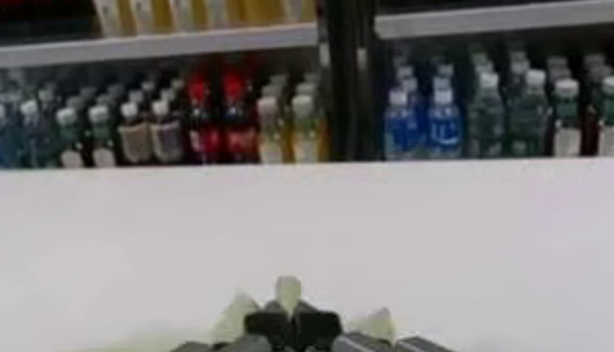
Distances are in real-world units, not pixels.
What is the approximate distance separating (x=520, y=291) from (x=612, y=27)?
45.10 inches

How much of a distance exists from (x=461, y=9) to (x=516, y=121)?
23.6 centimetres

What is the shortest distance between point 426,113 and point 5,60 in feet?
2.733

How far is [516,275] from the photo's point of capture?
0.417 m

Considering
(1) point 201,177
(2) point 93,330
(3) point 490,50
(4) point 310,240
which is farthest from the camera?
(3) point 490,50

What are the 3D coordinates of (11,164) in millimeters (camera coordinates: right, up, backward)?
(-642, 24, -1438)

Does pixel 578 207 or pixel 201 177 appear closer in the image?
pixel 578 207

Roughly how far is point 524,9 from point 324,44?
1.111ft

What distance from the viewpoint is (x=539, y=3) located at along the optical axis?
114.7 cm

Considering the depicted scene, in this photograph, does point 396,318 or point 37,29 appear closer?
point 396,318

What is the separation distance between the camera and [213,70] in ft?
4.708

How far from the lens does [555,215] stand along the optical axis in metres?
0.469

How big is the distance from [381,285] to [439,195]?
0.113m

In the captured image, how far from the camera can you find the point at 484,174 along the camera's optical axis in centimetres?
52.6

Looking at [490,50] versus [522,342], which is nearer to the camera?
[522,342]

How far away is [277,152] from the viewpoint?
1.350 m

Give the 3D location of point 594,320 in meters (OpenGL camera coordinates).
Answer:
(0.156, -0.078, -0.375)

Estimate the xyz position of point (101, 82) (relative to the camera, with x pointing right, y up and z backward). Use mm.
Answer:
(-471, 212, -1528)

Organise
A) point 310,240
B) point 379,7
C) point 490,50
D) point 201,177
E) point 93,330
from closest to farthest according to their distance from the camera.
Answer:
point 93,330 < point 310,240 < point 201,177 < point 379,7 < point 490,50

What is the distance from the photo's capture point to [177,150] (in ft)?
4.538

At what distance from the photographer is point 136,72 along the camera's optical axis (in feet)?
5.128

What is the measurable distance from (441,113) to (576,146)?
0.251 meters

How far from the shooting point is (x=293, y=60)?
4.830 ft
